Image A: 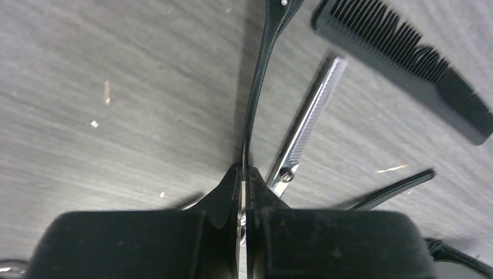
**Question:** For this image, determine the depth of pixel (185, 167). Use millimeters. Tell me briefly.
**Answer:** Close to 142 millimeters.

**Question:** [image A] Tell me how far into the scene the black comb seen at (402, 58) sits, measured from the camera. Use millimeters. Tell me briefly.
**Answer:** Somewhere near 130 millimeters.

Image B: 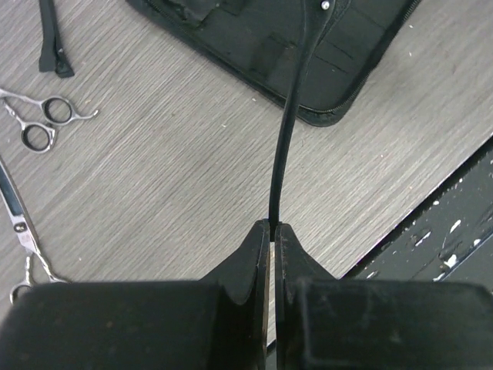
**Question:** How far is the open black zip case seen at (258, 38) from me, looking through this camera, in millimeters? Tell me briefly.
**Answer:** About 277 millimeters from the camera.

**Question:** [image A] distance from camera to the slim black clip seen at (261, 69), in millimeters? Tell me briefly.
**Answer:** I'd say 116 millimeters.

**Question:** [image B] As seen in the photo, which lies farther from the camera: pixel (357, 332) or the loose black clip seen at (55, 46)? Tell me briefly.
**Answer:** I'd go with the loose black clip seen at (55, 46).

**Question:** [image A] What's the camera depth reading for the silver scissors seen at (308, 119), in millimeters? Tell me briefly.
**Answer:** Depth: 141 millimeters.

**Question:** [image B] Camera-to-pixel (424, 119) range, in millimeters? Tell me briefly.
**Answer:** Roughly 287 millimeters from the viewpoint.

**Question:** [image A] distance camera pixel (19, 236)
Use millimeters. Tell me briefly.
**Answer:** Depth: 144 millimeters.

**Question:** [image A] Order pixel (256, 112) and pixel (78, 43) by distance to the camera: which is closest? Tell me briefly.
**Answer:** Going with pixel (78, 43).

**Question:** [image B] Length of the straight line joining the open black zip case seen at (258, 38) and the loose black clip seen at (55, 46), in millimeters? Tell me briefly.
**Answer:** They're about 164 millimeters apart.

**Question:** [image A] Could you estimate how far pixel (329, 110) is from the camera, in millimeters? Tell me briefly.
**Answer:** 140 millimeters from the camera.

